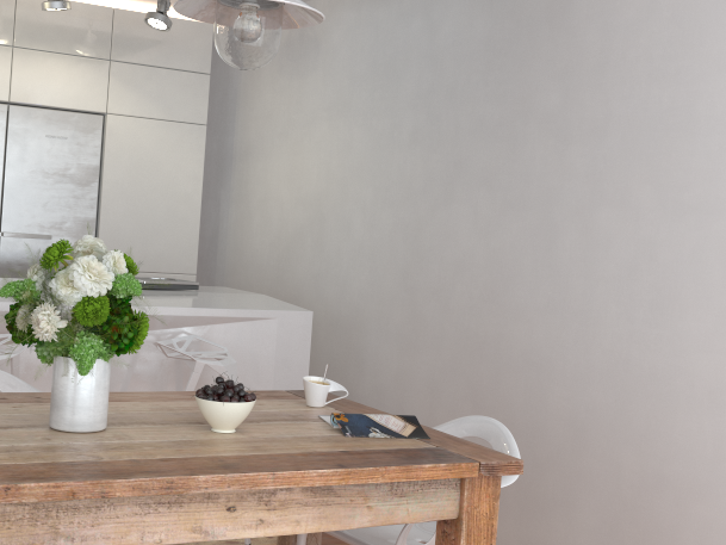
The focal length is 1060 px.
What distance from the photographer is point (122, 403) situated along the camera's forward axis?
276 centimetres

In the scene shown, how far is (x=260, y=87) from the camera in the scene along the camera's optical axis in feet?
20.8

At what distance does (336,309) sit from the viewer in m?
5.45

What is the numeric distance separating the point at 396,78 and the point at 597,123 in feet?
4.60

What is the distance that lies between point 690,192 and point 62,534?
239cm

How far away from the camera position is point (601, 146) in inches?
153

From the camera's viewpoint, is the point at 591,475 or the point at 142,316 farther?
the point at 591,475

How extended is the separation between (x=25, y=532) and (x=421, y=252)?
309 centimetres

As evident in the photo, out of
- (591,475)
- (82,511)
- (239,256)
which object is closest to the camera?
(82,511)

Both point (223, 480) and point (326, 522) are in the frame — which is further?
point (326, 522)

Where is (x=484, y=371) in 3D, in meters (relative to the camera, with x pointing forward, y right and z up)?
(4.41, 0.50, -0.41)

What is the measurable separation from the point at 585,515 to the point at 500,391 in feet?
2.08

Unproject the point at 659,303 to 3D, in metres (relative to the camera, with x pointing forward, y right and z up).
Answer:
(3.63, 0.99, -0.10)

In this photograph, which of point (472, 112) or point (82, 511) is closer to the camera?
point (82, 511)

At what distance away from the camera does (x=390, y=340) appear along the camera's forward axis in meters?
5.02

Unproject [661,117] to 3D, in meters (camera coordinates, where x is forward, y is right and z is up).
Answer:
(3.66, 1.01, 0.53)

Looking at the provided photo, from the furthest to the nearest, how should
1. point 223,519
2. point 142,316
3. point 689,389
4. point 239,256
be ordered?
point 239,256
point 689,389
point 142,316
point 223,519

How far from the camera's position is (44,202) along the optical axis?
5.90 metres

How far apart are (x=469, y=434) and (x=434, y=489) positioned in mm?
788

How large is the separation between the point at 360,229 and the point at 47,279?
10.2 feet

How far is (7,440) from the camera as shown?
2.20m

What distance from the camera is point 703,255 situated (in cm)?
349

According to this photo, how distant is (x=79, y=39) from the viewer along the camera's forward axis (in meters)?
5.92
